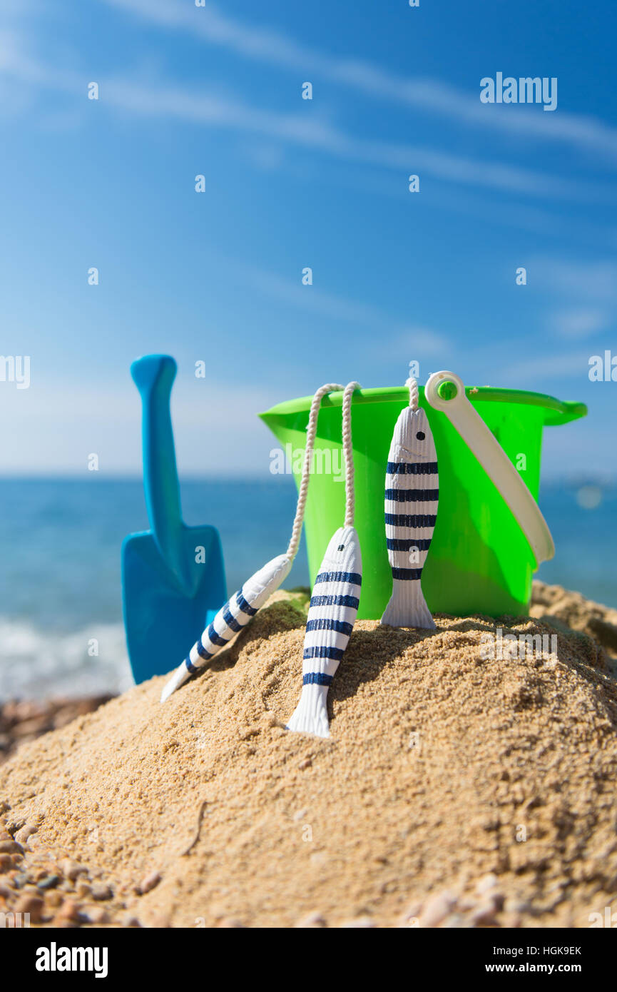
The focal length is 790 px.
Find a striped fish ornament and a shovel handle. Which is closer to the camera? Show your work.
Striped fish ornament: pixel (256, 581), depth ≈ 41.9 cm
Shovel handle: pixel (160, 454), depth ≈ 51.0 cm
Comparison: 41.9 < 51.0
Answer: striped fish ornament
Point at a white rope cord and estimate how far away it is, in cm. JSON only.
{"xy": [307, 463], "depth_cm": 42.1}
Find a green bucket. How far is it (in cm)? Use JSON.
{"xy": [465, 493], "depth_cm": 42.1}
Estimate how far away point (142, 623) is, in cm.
52.6
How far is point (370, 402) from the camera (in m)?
0.413
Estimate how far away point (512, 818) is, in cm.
30.4
